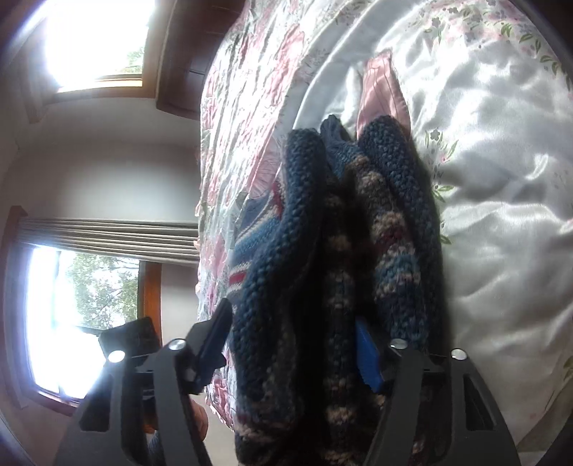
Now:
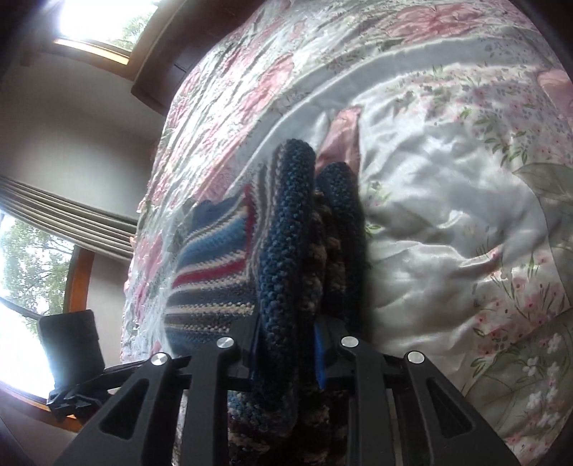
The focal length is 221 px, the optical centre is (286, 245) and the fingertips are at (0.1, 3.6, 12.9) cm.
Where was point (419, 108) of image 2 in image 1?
[454, 33]
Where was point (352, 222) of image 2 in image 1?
[415, 187]
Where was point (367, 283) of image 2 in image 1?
[448, 264]
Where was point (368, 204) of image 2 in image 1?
[432, 161]
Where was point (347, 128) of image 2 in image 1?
[382, 76]
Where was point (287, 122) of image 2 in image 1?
[316, 90]
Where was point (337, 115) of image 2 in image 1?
[367, 66]
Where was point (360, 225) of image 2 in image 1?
[426, 189]
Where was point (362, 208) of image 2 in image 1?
[425, 167]
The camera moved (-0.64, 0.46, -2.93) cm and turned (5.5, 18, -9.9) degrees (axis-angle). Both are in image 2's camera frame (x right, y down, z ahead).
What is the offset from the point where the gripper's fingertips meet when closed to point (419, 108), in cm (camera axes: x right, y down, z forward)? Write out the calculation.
Same point in image 1: (454, 33)
Lens distortion: too large to triangulate
Depth ≈ 11.9 cm
Right of the camera ≈ 10.0 cm
Down from the camera ≈ -10.3 cm
Offset = (right, down, depth) − fingertips = (10.0, -10.3, 11.9) − (0.1, 3.6, 12.9) = (9.9, -13.9, -1.0) cm
Would closing now pinch that exact spot? no
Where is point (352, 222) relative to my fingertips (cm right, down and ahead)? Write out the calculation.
Same point in image 1: (415, 187)
Lens distortion: too large to triangulate
Depth ≈ 13.9 cm
Right of the camera ≈ 4.3 cm
Down from the camera ≈ -1.5 cm
Offset = (right, down, depth) − fingertips = (4.3, -1.5, 13.9) − (0.1, 3.6, 12.9) = (4.2, -5.1, 1.0) cm
Would closing now pinch that exact spot? no
